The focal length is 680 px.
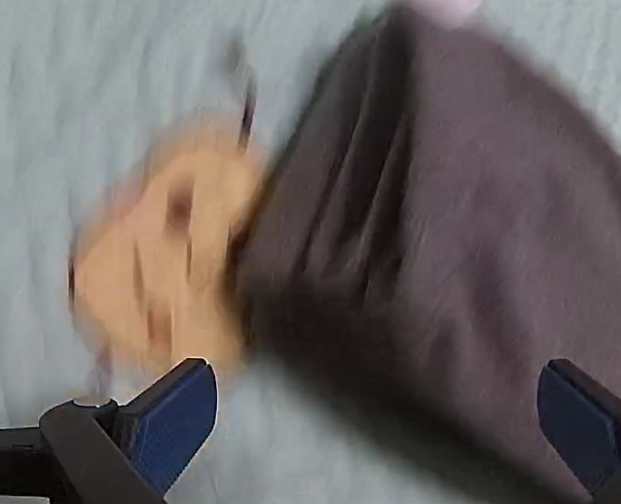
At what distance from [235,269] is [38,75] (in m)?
0.094

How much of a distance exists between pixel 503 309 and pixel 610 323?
113 millimetres

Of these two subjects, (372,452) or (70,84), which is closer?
(70,84)

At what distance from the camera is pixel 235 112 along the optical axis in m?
0.243

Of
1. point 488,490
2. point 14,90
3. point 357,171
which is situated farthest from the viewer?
point 488,490

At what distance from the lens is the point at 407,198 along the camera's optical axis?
20.3 centimetres

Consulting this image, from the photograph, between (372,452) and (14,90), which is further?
(372,452)

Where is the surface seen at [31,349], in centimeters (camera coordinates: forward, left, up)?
(18.8, 8.4, -3.0)

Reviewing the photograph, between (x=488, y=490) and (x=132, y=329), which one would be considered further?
(x=488, y=490)

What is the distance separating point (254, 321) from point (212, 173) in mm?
53

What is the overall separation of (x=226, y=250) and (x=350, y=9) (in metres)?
0.127

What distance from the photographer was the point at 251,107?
247mm

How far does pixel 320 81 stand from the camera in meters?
0.268

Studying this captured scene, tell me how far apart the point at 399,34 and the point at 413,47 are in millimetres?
13

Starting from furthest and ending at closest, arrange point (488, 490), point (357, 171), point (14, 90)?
point (488, 490) > point (357, 171) > point (14, 90)

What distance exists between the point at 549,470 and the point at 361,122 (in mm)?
149

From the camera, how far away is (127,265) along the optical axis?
0.211 meters

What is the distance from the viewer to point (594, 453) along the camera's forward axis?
0.112 metres

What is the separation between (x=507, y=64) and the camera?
267 mm

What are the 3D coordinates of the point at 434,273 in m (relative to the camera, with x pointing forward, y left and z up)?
(0.200, -0.037, -0.007)

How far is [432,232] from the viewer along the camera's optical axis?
0.663 feet

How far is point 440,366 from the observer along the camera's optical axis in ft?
0.676

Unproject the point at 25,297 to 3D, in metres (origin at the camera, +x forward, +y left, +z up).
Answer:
(0.190, 0.086, -0.015)
